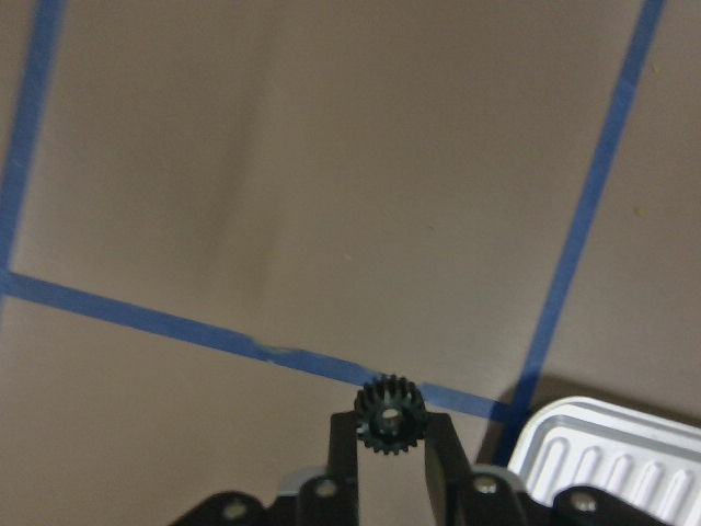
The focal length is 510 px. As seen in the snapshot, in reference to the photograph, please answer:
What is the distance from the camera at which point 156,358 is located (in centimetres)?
22.0

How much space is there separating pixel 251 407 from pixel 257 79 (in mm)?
142

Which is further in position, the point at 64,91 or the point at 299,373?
the point at 299,373

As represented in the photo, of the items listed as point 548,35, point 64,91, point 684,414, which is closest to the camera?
point 64,91

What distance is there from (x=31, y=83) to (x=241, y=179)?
0.283 feet

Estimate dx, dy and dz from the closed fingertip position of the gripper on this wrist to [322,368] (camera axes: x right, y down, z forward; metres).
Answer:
(-0.026, -0.010, 0.072)

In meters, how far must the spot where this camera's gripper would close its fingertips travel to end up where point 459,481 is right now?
0.050

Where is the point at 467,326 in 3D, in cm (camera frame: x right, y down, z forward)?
(5.3, 2.9, 23.8)

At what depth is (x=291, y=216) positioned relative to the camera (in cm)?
21.8

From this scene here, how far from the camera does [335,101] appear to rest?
212mm

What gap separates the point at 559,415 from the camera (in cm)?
25.1

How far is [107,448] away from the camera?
0.735ft

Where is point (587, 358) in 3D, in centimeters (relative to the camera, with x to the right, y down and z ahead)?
(11.5, 4.7, 25.0)

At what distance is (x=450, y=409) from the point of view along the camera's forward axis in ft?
0.802

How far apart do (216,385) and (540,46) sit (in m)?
0.205

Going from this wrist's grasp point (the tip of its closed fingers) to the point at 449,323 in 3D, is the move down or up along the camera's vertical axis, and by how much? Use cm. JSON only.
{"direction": "up", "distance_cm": 2.9}

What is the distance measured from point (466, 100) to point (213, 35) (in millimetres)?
107

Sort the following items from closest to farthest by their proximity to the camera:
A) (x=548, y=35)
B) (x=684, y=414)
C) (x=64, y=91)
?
(x=64, y=91), (x=548, y=35), (x=684, y=414)

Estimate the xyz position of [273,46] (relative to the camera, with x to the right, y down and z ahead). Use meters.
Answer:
(-0.032, -0.087, 0.205)

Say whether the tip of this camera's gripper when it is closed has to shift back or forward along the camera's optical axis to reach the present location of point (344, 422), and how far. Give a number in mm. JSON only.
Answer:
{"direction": "back", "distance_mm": 19}

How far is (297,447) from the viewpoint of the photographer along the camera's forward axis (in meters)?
0.237

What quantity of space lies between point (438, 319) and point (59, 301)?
6.43 inches

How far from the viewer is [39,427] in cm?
21.8

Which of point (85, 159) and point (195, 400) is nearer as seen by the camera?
point (85, 159)

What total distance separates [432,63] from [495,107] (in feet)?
0.112

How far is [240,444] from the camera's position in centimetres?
23.2

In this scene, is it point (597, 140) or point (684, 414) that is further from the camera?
point (684, 414)
